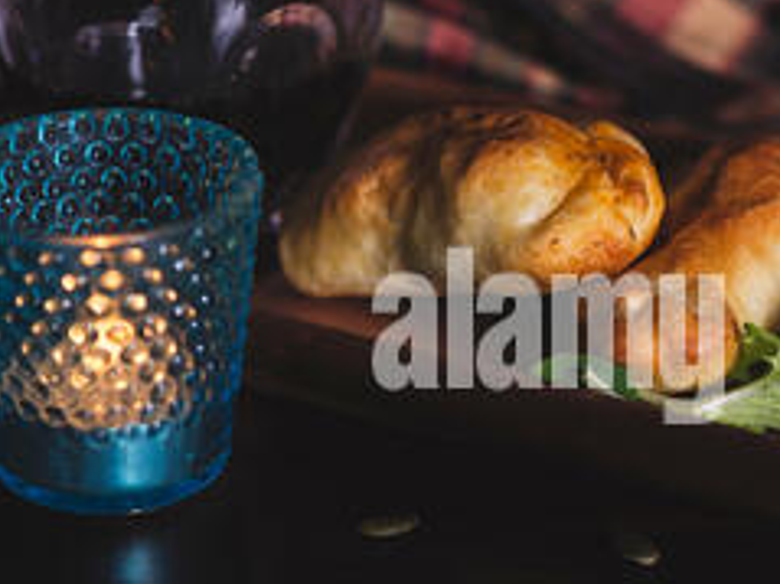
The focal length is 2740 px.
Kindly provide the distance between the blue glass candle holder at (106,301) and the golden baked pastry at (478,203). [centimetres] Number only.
9.4
